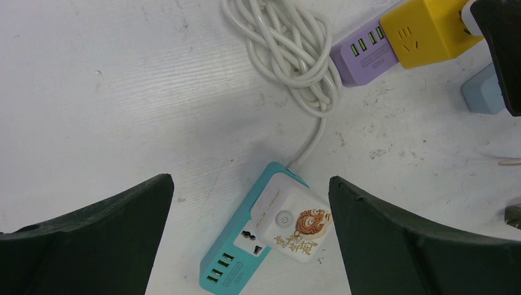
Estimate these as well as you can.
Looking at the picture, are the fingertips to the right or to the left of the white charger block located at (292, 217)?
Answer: left
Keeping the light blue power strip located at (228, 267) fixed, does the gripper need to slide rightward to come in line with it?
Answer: no
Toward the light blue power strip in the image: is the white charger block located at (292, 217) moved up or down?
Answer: down
